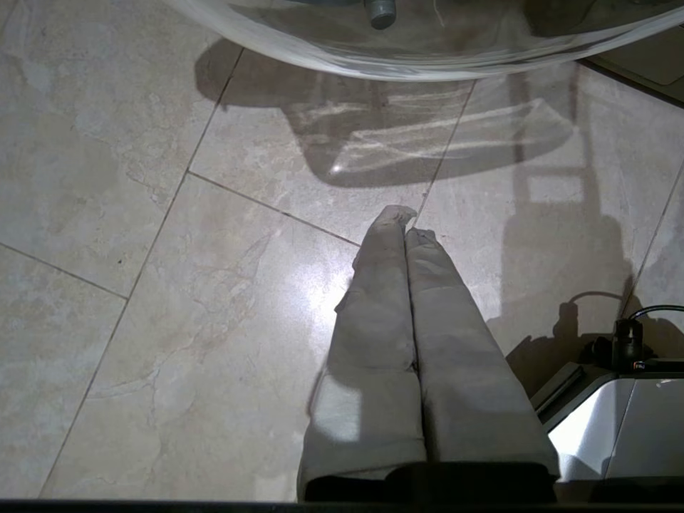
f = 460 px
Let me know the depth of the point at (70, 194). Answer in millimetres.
Roughly 648 mm from the viewpoint.
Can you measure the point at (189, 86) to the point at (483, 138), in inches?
16.7 in
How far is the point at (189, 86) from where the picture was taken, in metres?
Roughly 0.655 m.
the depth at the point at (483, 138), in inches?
Maybe 25.6 in.
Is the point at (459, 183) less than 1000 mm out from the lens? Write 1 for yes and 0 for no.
1
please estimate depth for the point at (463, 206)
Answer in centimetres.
The camera is 64.6 cm from the point at (463, 206).
